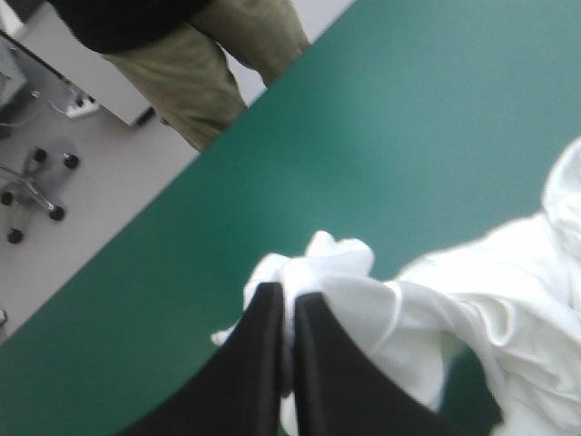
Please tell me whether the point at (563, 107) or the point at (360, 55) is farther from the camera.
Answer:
The point at (360, 55).
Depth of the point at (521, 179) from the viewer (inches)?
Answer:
16.8 in.
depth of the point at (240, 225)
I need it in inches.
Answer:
21.9 in.
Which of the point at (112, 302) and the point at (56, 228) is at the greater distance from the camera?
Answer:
The point at (56, 228).
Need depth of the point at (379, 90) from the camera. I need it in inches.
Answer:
21.4 in.
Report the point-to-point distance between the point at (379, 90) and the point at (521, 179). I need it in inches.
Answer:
7.7 in.
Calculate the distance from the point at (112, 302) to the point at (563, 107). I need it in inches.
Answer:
22.4 in.
